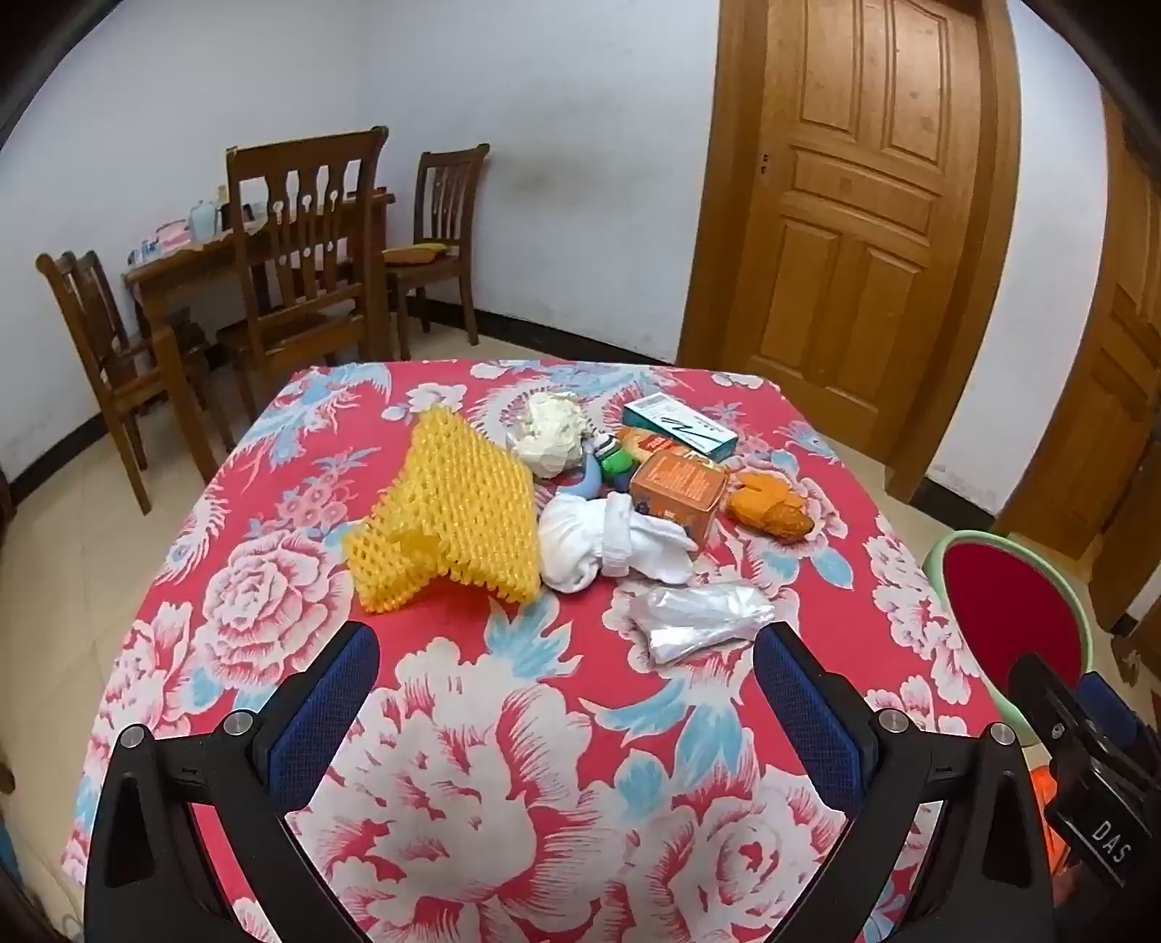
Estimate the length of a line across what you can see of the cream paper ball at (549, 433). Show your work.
True size: about 6.3 cm
Edges: (529, 394), (569, 471)
Size in pixels = sqrt((569 - 529)^2 + (471 - 394)^2) = 87 px
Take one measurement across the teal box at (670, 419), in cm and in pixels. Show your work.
True size: about 9.9 cm
Edges: (629, 402), (736, 447)
Size in pixels = sqrt((736 - 629)^2 + (447 - 402)^2) = 116 px
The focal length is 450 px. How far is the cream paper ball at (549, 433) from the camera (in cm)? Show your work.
Depth = focal length * true size / size in pixels = 450 * 6.3 / 87 = 32.6 cm
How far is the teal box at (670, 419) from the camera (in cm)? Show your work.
Depth = focal length * true size / size in pixels = 450 * 9.9 / 116 = 38.4 cm
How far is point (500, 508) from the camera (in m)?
0.212
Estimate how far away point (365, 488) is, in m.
0.299
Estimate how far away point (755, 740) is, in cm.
17.8
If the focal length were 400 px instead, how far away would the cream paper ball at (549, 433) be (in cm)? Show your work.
Depth = focal length * true size / size in pixels = 400 * 6.3 / 87 = 29.0 cm
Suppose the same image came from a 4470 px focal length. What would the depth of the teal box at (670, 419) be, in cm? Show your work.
Depth = focal length * true size / size in pixels = 4470 * 9.9 / 116 = 381.5 cm
